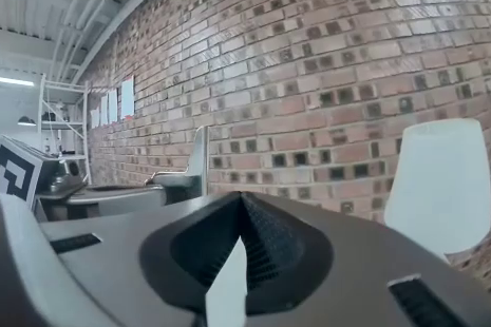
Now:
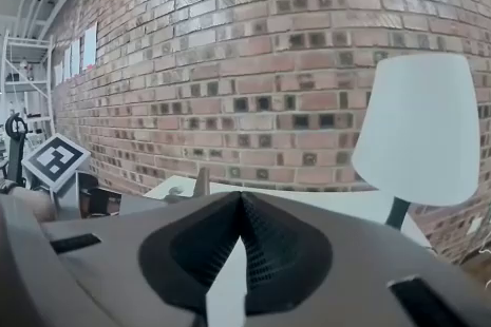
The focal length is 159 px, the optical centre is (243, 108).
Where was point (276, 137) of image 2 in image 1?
[314, 189]
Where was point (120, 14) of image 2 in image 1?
[156, 71]
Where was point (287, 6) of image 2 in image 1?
[314, 66]
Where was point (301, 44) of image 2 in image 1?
[331, 101]
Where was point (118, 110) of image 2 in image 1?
[159, 160]
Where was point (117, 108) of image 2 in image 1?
[157, 158]
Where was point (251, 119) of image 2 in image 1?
[290, 173]
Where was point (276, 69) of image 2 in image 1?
[309, 126]
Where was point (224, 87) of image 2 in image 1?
[262, 144]
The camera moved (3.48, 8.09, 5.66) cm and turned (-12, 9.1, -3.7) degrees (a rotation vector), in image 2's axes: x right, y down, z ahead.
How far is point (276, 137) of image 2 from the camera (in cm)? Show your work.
Match in image 1: (314, 189)
Lens distortion: too large to triangulate
Estimated depth ≈ 48.1 cm
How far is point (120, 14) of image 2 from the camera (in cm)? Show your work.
Match in image 1: (156, 71)
Lens distortion: too large to triangulate
Estimated depth ≈ 64.4 cm
